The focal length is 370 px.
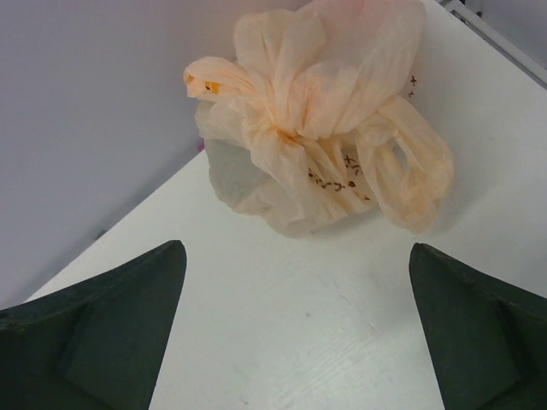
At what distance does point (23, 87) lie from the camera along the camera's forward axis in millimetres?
321

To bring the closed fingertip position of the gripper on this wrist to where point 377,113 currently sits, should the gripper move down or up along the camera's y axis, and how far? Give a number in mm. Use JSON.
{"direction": "up", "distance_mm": 75}

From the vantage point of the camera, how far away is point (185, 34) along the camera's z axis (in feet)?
1.155

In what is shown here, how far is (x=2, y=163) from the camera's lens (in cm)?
36.8

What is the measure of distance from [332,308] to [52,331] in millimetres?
308

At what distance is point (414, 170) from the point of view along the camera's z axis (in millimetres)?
242

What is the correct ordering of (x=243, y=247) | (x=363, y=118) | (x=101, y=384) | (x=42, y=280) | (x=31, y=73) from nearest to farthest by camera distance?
(x=101, y=384)
(x=363, y=118)
(x=31, y=73)
(x=243, y=247)
(x=42, y=280)

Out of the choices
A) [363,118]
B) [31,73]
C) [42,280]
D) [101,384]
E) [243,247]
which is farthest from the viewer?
[42,280]

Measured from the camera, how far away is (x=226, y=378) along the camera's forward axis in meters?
0.384

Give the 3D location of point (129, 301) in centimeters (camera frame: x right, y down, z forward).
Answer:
(-3.9, 2.6, 10.4)

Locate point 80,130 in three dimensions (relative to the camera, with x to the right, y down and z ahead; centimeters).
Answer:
(-18.9, -7.4, 38.1)

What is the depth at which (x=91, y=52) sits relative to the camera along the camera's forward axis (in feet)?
1.064

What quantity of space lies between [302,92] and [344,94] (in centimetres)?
2.7

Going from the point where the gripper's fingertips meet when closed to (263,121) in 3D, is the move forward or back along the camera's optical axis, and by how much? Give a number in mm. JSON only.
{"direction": "forward", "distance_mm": 99}

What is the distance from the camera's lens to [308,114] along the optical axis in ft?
0.773

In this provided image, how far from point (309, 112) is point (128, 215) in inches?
13.51

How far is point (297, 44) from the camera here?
10.00 inches

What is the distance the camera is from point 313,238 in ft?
1.251

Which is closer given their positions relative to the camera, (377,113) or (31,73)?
(377,113)

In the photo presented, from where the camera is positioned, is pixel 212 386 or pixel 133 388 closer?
pixel 133 388

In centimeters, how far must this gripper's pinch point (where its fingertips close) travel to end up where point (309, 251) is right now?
23.4

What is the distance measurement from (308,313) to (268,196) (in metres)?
0.133

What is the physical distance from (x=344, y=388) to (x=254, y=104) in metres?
0.260

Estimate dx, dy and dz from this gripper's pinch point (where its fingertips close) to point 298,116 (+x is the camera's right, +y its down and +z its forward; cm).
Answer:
(0.7, -7.4, 8.7)

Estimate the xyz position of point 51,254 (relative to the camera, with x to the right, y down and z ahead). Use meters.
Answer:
(-0.290, 0.066, 0.508)

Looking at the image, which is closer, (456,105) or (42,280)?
(456,105)

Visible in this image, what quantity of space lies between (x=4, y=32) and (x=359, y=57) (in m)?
0.257
